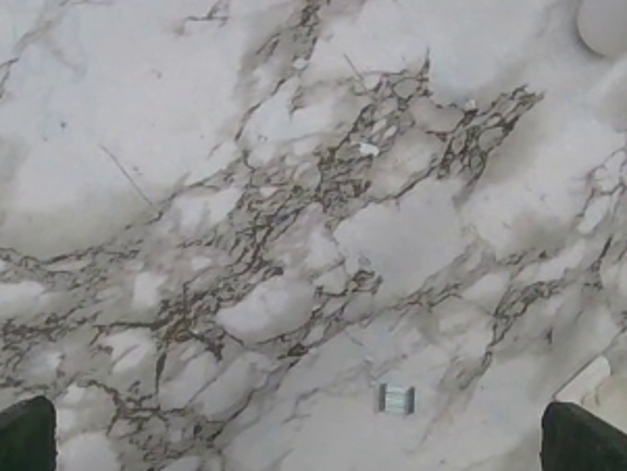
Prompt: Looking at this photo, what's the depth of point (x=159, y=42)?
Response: 35.1 cm

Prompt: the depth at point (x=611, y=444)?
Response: 11.4 cm

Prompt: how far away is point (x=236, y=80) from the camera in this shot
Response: 35.4 cm

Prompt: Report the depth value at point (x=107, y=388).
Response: 30.6 cm

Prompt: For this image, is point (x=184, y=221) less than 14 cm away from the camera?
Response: no

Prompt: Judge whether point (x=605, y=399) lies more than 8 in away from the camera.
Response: yes

